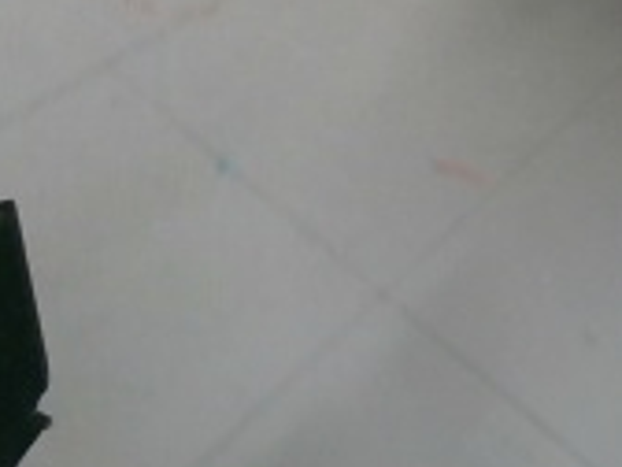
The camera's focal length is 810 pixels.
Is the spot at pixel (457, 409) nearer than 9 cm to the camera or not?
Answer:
no
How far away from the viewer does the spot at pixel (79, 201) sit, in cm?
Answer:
Around 18.7 cm.
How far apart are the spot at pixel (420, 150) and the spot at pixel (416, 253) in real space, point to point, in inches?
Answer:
roughly 1.3 in
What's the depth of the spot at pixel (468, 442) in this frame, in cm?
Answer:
I'd estimate 16.1 cm.
